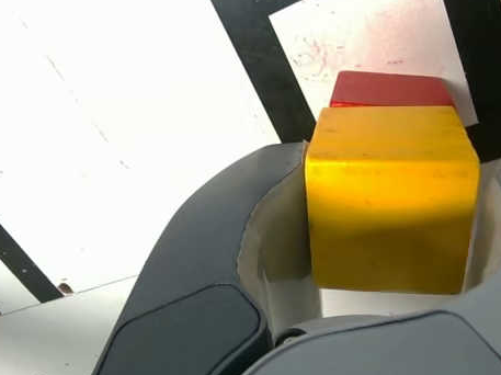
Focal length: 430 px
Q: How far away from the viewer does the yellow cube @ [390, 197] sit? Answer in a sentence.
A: Its depth is about 9.8 centimetres.
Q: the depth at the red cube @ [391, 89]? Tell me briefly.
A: 15.1 centimetres or so.
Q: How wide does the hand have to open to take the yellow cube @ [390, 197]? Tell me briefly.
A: Approximately 3.8 centimetres.
